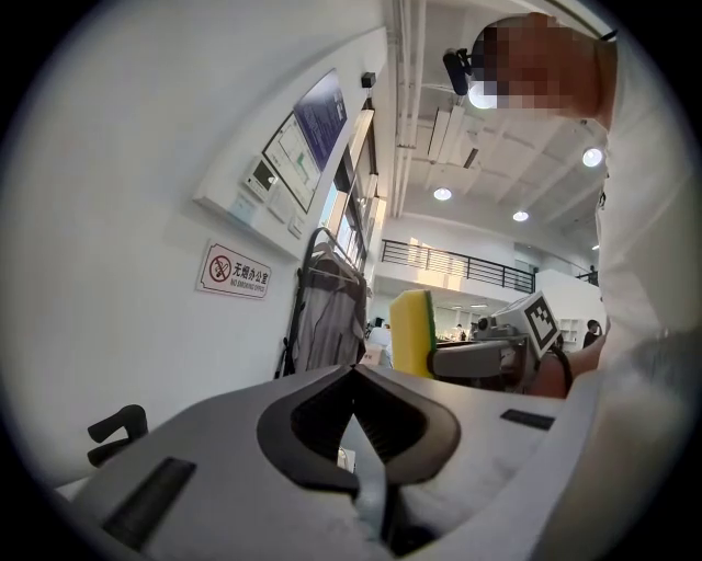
Looking at this photo, what's the depth of the point at 454,222, in metres? -> About 4.63 meters.
Could you work out the distance between the point at 465,263 and the point at 440,370, in metres? -> Somewhere around 5.56 meters.
Depth comparison between the point at 440,370 and the point at 402,201: which is farther? -> It would be the point at 402,201.
What depth would a depth sensor at the camera report for the point at 417,268, in metres? -> Approximately 4.70 meters.
closer to camera: the point at 230,243 or the point at 465,263? -> The point at 230,243 is closest.
How far away from the viewer does the point at 439,193 sit, in metres? -> It's about 4.12 meters away.
How much distance lies between the point at 439,193 and the point at 417,268, point to point, in metres? -> That's roughly 2.32 meters.
dist the point at 454,222 to the point at 230,243, in metres? -> Straight line: 5.81 meters.
